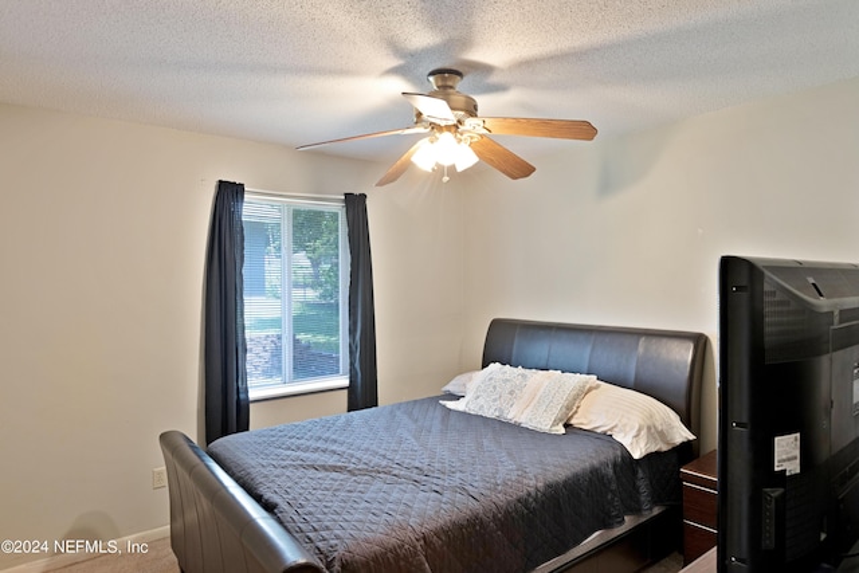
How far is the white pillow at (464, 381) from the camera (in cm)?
368.8
